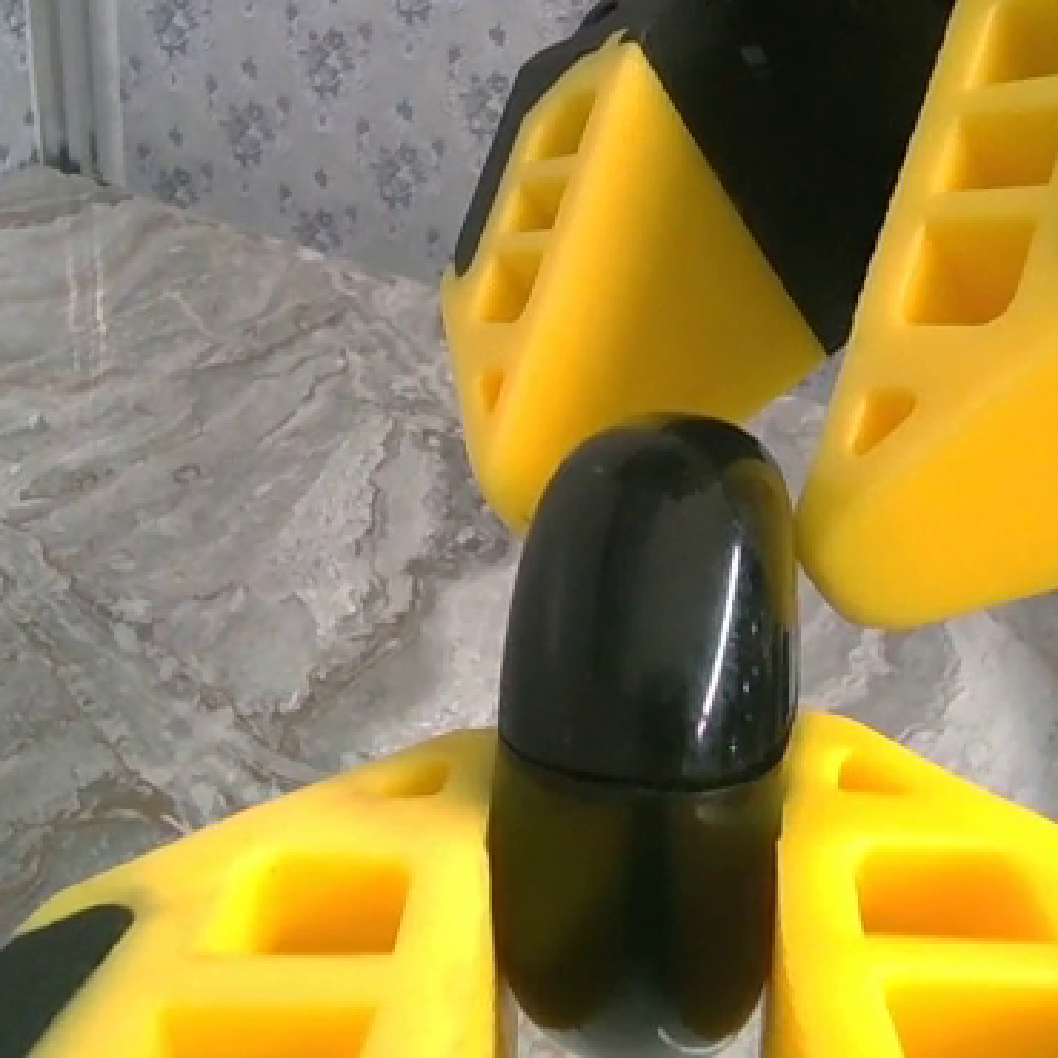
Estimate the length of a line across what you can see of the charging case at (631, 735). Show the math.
Real size ≈ 1.8 cm
Edges: (499, 724), (787, 748)
Size in pixels = sqrt((787 - 499)^2 + (748 - 724)^2) = 289 px
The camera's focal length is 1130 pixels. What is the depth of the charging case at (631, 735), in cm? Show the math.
Distance from the camera = focal length * real size / size in pixels = 1130 * 1.8 / 289 = 7.0 cm
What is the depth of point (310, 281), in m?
0.69
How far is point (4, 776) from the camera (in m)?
0.37
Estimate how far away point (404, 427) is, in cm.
58.0
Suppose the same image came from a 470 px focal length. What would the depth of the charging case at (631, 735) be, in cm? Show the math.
Distance from the camera = focal length * real size / size in pixels = 470 * 1.8 / 289 = 2.9 cm
